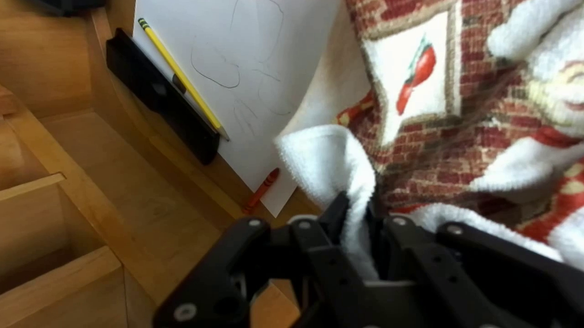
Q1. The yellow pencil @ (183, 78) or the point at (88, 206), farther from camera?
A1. yellow pencil @ (183, 78)

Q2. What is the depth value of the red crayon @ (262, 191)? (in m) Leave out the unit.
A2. 0.348

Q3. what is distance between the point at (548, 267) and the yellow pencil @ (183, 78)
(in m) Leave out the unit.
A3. 0.353

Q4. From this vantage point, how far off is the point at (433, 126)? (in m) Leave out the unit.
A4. 0.175

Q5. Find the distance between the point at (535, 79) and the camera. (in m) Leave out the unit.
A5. 0.150

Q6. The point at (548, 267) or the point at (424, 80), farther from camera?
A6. point at (424, 80)

